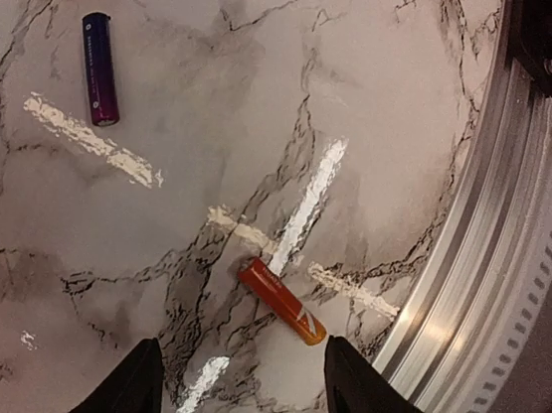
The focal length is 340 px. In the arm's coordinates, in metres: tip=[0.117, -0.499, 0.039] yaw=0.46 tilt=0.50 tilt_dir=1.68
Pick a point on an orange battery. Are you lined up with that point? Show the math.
Orange battery: pixel (257, 276)
Where the gripper would land: (230, 323)
Offset right in the picture ~ 0.010 m
Offset up in the picture ~ 0.020 m
Picture right, in the arm's axes = (cos(yaw), sin(yaw)) = (cos(0.46), sin(0.46)) = (0.896, 0.444)
Picture up, in the arm's axes = (-sin(yaw), cos(yaw)) = (-0.444, 0.896)
Move = offset right * picture right + offset up * picture up = 0.010 * (0.896, 0.444) + 0.020 * (-0.444, 0.896) = (0.000, 0.022) m
Goal = tip + move = (0.117, -0.499) + (0.000, 0.022) = (0.117, -0.477) m
Length of the move = sqrt(0.000**2 + 0.022**2) = 0.022 m
Lined up (within 0.02 m)? 0.022 >= 0.02, so no
